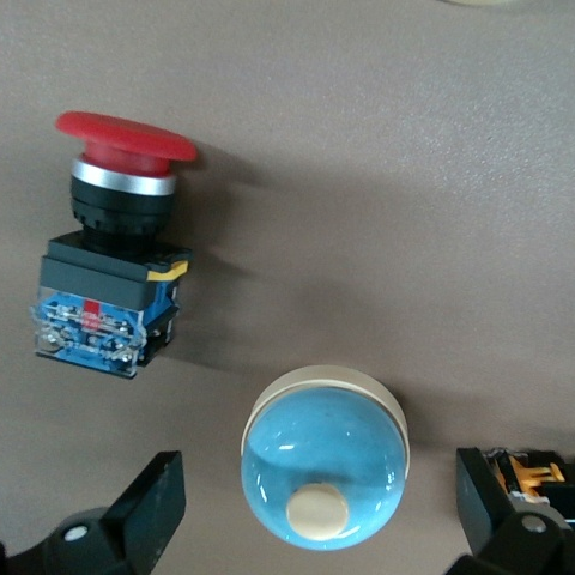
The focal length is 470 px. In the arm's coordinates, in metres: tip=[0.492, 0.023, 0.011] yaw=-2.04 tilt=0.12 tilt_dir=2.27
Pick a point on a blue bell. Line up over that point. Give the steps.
Blue bell: pixel (325, 453)
Spot straight below the gripper: (319, 458)
Gap right in the image ≈ 0.004 m
Gap up in the image ≈ 0.011 m
Image right, in the arm's axes = (cos(yaw), sin(yaw)) = (cos(-2.04), sin(-2.04)) = (-0.452, -0.892)
Image up, in the arm's axes = (-sin(yaw), cos(yaw)) = (0.892, -0.452)
Move = gap right × image right + gap up × image up = 0.004 × (-0.452, -0.892) + 0.011 × (0.892, -0.452) = (0.008, -0.009) m
Target = tip + move = (0.492, 0.023) + (0.008, -0.009) = (0.500, 0.014) m
Length of the move = √(0.008² + (-0.009)²) = 0.012 m
Lined up before the move (within 0.02 m)? 0.012 < 0.02, so yes
